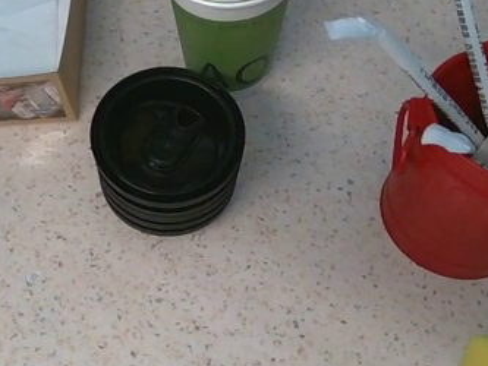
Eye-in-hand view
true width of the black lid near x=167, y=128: 91 millimetres
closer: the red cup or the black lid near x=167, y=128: the red cup
